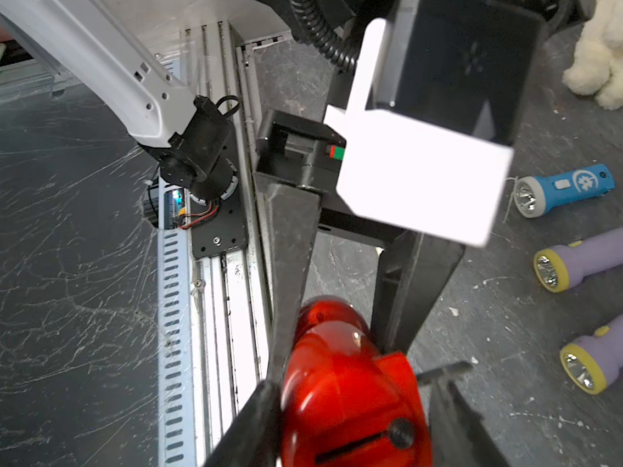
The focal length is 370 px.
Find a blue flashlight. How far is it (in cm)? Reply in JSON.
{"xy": [542, 192], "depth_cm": 44.2}
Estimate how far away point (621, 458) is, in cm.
36.4
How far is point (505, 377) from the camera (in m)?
0.400
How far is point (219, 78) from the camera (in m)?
0.619
